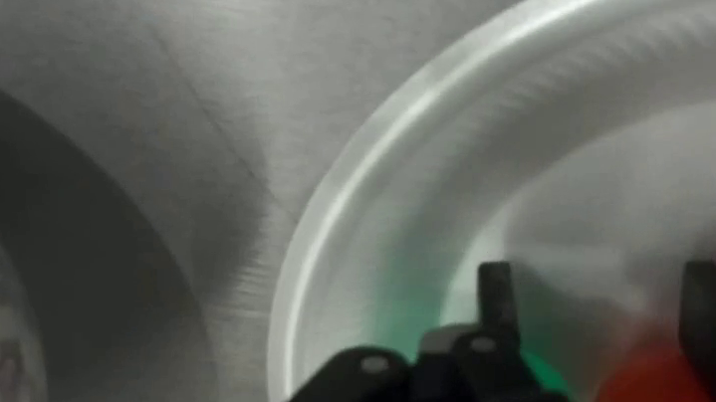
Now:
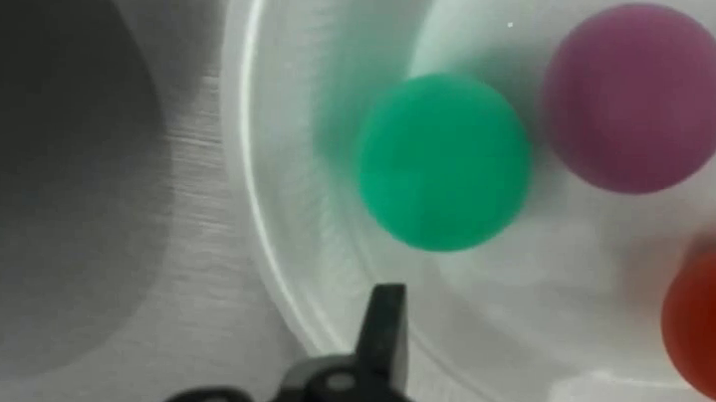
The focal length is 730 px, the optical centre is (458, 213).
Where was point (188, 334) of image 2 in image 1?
out of view
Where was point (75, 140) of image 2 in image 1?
[128, 361]
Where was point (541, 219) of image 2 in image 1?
out of view
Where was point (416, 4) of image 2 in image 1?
[443, 260]
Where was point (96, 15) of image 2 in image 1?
[150, 261]
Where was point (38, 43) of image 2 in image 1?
[98, 283]
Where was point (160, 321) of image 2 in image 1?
out of view
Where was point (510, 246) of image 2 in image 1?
out of view
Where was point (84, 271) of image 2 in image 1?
out of view
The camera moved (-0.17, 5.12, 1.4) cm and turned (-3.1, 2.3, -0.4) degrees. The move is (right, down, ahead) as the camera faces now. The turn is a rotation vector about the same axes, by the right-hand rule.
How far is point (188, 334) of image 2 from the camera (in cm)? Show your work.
Same point in image 1: out of view, so can't triangulate
Depth by eye ≈ 23.1 cm
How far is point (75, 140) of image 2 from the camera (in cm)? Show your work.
Same point in image 1: (128, 361)
Lens distortion: small
With the camera's turn undone = (128, 361) rotated by (3.1, -2.3, 0.4) degrees = (94, 320)
Parallax in y = 320 − 140 = 180 px
Pixels from centre = 320 − 213 = 107 px
Depth = (focal length × move down − pixels from centre × move ahead) / parallax = (730 × 5.12 − 107 × 1.4) / 180 = (3737.6 − 149.8) / 180 = 3587.8 / 180 = 19.9 cm
